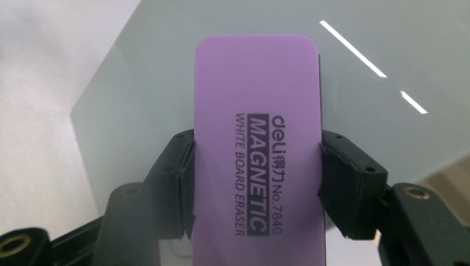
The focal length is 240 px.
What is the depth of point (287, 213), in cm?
7.8
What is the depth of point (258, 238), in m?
0.08
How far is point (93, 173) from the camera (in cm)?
22.3
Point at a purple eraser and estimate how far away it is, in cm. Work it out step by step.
Pixel: (259, 227)
Edge pixels: (195, 150), (319, 150)
Apparent size = 319 - 195 = 124 px
Physical size ≈ 4.1 cm
Distance from the camera = focal length × physical size / apparent size = 240 × 4.1 / 124 = 7.9 cm
